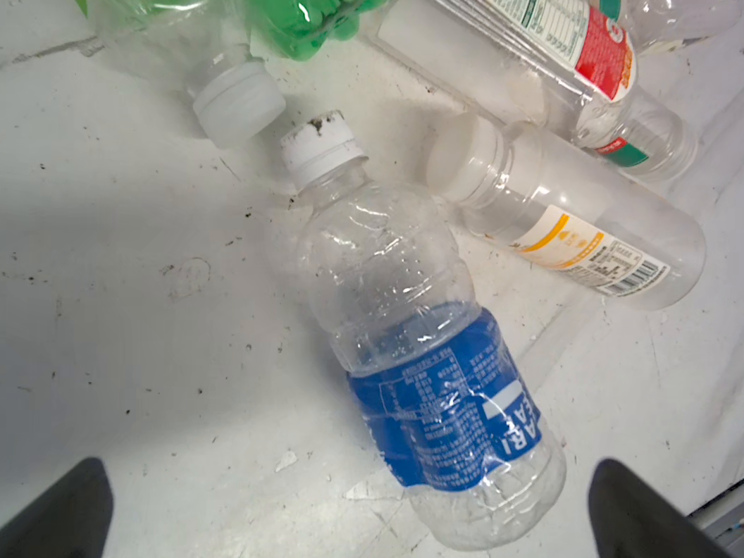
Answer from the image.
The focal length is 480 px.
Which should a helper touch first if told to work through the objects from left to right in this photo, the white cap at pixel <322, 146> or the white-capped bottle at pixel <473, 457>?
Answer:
The white cap
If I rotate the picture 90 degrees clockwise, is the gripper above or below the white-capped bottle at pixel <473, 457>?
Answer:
Above
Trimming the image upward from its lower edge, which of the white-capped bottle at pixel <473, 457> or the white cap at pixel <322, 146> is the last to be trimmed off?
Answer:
The white cap
